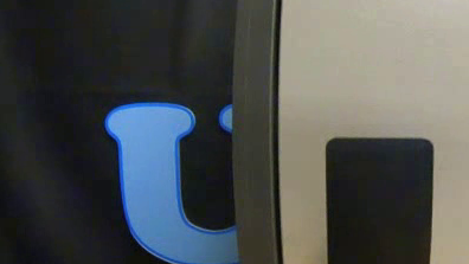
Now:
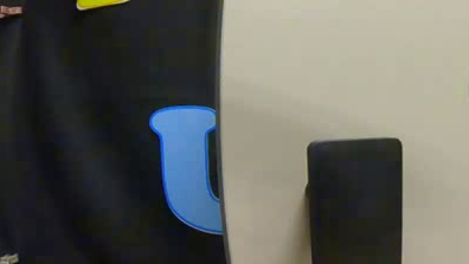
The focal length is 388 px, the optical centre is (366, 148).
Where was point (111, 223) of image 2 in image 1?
[64, 246]
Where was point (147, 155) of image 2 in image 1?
[104, 164]
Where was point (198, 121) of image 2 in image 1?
[167, 122]
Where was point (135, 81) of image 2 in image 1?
[90, 71]
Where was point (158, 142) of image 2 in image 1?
[116, 148]
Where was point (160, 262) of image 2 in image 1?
out of view
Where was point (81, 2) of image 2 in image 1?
out of view
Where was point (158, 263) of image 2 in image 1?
out of view
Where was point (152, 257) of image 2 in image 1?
out of view
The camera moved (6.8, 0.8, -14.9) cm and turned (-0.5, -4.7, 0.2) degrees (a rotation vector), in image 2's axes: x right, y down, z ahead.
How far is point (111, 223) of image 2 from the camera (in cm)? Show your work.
In image 1: (64, 246)
Lens distortion: too large to triangulate
Depth by eye ≈ 69.4 cm
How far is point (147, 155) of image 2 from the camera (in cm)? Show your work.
In image 1: (104, 164)
Lens distortion: too large to triangulate
Depth by eye ≈ 71.2 cm
